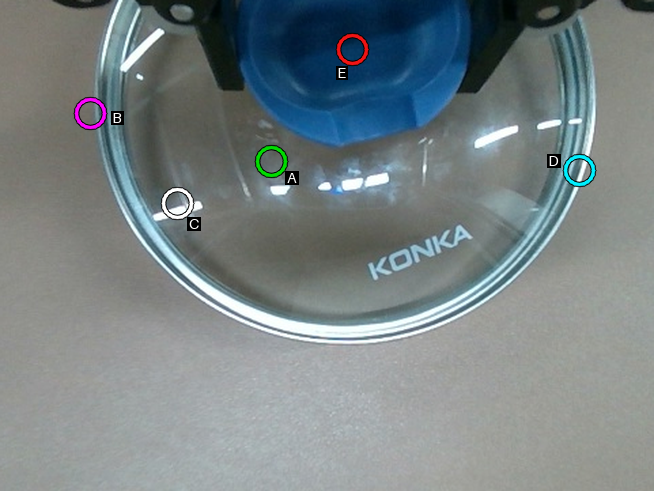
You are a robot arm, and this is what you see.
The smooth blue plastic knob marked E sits 137 mm from the camera.
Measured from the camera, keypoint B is 208 mm away.
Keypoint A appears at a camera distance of 200 mm.
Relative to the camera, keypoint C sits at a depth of 195 mm.
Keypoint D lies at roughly 189 mm from the camera.
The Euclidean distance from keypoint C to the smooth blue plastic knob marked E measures 92 mm.
